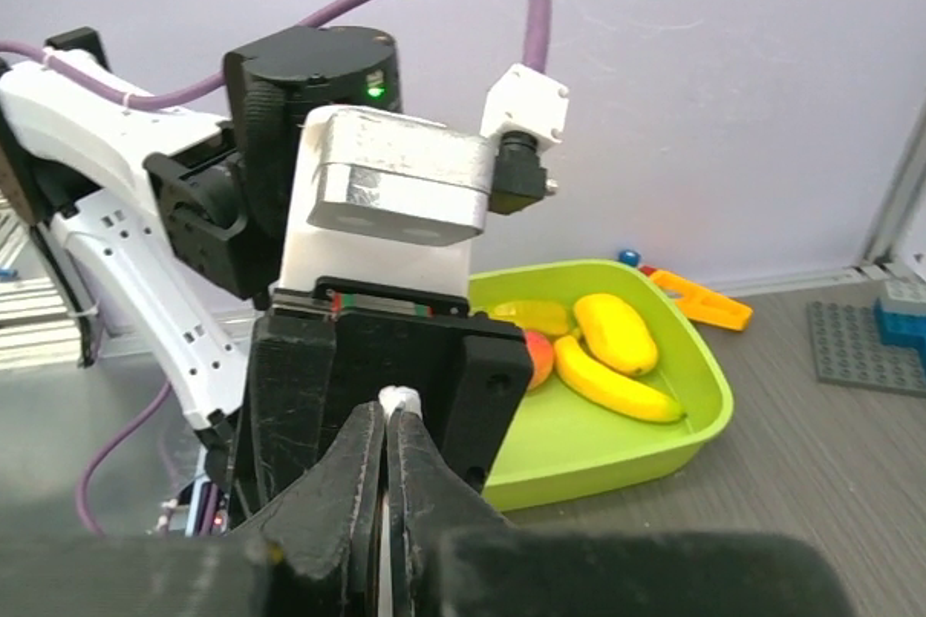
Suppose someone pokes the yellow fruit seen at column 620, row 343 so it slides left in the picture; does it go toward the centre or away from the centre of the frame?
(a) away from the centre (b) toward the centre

b

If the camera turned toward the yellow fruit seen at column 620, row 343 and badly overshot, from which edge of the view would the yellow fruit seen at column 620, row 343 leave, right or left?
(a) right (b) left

b

